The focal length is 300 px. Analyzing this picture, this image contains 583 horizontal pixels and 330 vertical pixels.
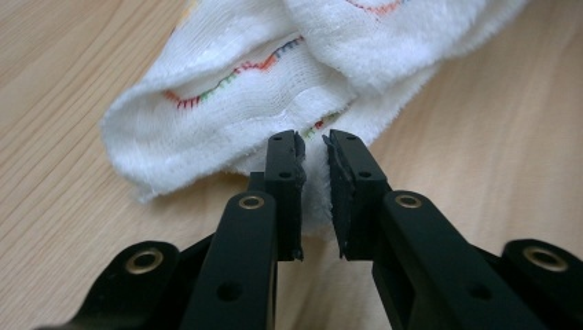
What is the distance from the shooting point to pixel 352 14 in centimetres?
10.2

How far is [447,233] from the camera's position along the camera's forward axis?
0.060 meters

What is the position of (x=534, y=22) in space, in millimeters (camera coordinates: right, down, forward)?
(135, -80, 165)

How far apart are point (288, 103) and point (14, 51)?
5.95 inches

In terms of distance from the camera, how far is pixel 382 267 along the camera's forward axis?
73 mm

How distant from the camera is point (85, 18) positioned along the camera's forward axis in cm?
16.2

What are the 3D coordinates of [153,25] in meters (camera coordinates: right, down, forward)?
(-0.075, -0.076, 0.160)

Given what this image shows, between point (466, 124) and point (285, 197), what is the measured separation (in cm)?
10.4

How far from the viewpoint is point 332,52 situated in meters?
0.101

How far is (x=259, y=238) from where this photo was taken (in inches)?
2.39

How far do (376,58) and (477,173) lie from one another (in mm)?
68

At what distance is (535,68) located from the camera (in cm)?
15.1

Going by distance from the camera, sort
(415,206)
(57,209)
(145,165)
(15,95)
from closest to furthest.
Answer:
(415,206), (145,165), (57,209), (15,95)

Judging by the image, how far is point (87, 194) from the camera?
118 millimetres

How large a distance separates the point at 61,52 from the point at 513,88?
0.227 metres

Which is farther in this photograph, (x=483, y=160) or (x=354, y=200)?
(x=483, y=160)

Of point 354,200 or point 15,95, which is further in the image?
point 15,95

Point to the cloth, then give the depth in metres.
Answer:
(275, 88), 0.102 metres
